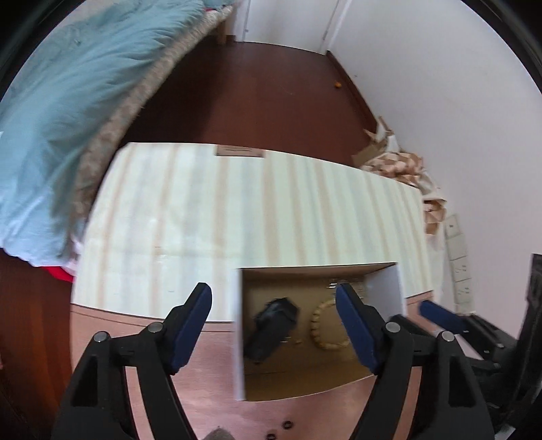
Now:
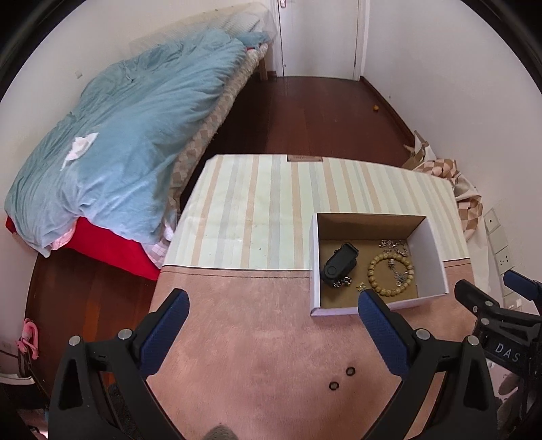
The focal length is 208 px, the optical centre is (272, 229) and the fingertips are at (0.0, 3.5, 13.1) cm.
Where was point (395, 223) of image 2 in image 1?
[350, 270]
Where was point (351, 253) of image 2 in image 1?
[287, 324]
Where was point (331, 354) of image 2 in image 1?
[265, 411]
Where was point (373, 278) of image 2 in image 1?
[317, 332]
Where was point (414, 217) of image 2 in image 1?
[380, 263]
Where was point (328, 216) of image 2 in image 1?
[258, 270]
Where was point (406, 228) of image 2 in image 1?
[365, 270]
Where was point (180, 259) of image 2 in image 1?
[84, 297]
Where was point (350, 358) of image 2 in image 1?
[285, 413]
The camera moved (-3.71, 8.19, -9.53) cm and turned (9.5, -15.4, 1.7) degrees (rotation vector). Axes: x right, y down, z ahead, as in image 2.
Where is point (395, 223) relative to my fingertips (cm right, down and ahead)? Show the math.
Same point in image 1: (350, 270)
Lens distortion: large, but it has little effect on this depth
Corrected for the turn = (350, 270) rotated by (-9.5, 15.4, -1.7) degrees = (432, 314)
Disparity in y = 314 - 223 = 91 px
Pixels from centre = 314 - 229 = 85 px
Depth = (focal length * move down - pixels from centre * move ahead) / disparity = (208 * 8.19 - 85 * (-9.53)) / 91 = (1703.52 - (-810.05)) / 91 = 2513.57 / 91 = 27.6 cm
Right of the camera ~ 18.6 cm
Down from the camera ~ -1.0 cm
Offset = (right, down, depth) - fingertips = (18.6, -1.0, 27.6) - (0.0, 3.5, 13.1) = (18.6, -4.5, 14.5) cm
Between the fingers? no
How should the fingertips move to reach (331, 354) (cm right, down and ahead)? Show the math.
Same point in image 1: (265, 411)
Lens distortion: too large to triangulate
Depth ~ 23.2 cm
Right of the camera ~ 7.9 cm
Down from the camera ~ 16.5 cm
Offset = (right, down, depth) - fingertips = (7.9, 16.5, 23.2) - (0.0, 3.5, 13.1) = (7.9, 13.0, 10.1) cm
Between the fingers? no
